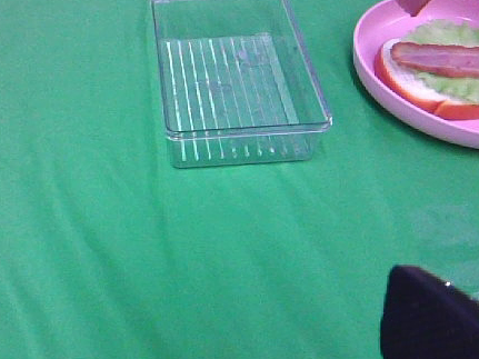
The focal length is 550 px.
Measured left/right from the fingertips, the orange-brown crust at x=452, y=110 sits 25.4 cm to the right.
To center on the bread slice at x=400, y=79, the arm must translate right.
From the viewpoint of this photo, the bread slice at x=400, y=79 is 49.8 cm away.
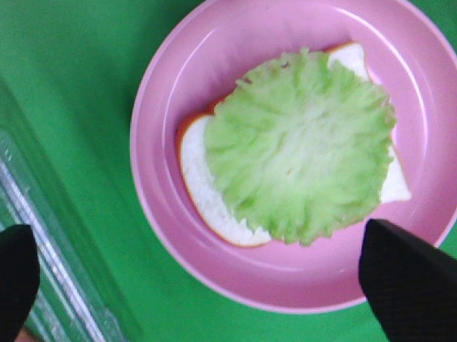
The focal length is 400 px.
Measured left/right from the fingertips, the plate at x=272, y=14 sits 4.6 cm to the right.
From the viewpoint of this photo, the plate at x=272, y=14 is 24.5 cm away.
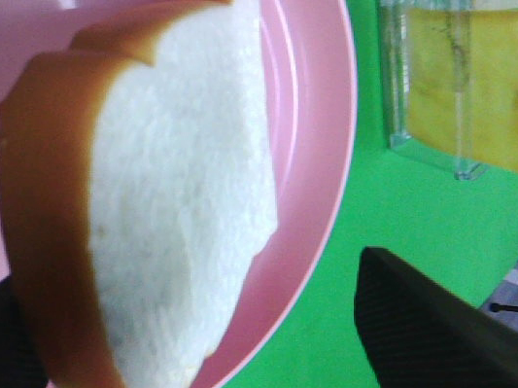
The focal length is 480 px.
Measured left/right from the fingertips, the bread slice at x=128, y=330 sits 1.6 cm to the left.
From the viewpoint of this photo, the bread slice at x=128, y=330 is 9.3 cm away.
